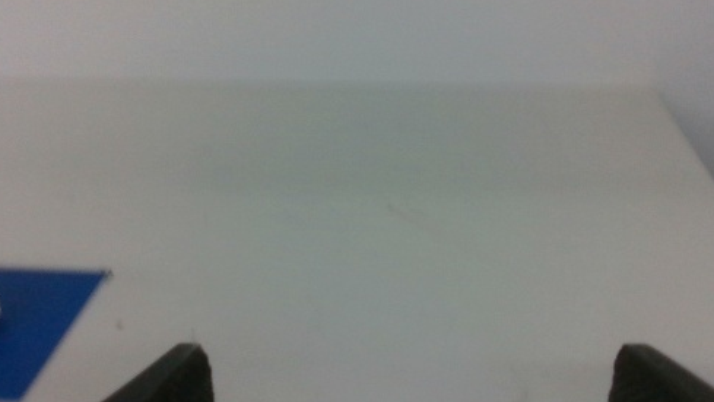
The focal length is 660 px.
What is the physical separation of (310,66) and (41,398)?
0.400 metres

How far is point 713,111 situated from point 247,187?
0.452 meters

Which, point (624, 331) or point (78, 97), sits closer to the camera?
point (624, 331)

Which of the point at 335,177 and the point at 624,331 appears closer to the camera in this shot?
the point at 624,331

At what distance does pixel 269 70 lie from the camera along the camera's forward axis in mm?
644

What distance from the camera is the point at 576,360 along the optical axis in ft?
1.094

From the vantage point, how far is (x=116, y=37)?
2.113 ft

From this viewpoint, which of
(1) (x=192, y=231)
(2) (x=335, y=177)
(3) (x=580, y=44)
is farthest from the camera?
(3) (x=580, y=44)

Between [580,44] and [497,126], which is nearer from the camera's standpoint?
[497,126]

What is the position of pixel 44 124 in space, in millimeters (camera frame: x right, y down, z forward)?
(-258, -63, 559)

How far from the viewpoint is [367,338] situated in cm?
35.0

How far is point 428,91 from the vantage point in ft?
1.975

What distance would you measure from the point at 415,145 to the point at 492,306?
0.187 meters

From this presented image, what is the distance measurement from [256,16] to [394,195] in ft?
0.842

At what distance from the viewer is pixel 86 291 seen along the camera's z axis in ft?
1.267

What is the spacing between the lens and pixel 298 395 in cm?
32.1

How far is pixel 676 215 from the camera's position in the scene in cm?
43.3

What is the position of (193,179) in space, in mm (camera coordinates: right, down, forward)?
(-118, -16, 484)

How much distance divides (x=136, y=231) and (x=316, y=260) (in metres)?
0.122

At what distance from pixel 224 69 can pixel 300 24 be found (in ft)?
0.295

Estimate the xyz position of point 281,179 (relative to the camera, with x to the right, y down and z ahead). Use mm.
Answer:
(-55, -16, 482)

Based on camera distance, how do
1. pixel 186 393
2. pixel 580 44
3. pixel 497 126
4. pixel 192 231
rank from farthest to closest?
pixel 580 44 > pixel 497 126 > pixel 192 231 > pixel 186 393

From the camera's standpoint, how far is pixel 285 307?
0.370 meters
